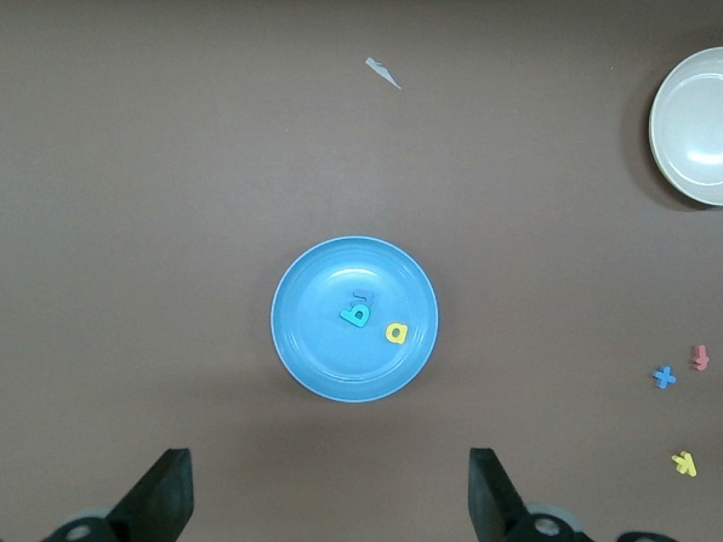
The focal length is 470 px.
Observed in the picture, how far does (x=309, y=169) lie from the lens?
575 mm

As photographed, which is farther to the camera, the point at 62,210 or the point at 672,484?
the point at 672,484

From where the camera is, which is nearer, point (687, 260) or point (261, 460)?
point (261, 460)

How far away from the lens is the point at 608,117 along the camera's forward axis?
602 millimetres

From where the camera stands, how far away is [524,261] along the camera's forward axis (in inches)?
23.44

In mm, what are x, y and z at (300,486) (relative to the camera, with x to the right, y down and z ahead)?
(-76, 269, 577)

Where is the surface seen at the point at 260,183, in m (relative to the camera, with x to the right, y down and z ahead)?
(-0.122, -0.105, 0.571)

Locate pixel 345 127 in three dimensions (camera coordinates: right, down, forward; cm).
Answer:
(-2.0, -17.5, 57.8)

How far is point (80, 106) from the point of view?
554mm

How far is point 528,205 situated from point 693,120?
0.795ft

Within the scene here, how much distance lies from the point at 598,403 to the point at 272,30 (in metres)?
0.622

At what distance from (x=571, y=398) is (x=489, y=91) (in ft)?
1.329

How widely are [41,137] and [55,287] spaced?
17.7 centimetres

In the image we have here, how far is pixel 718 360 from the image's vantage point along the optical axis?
0.615 m

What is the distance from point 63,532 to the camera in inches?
3.99

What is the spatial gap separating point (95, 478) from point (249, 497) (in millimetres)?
187

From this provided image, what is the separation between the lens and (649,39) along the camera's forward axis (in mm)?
604

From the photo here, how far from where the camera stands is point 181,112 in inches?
22.15

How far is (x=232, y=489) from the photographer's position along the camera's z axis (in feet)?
1.873

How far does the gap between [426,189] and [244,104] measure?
0.243 meters

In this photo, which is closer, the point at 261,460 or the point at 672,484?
the point at 261,460
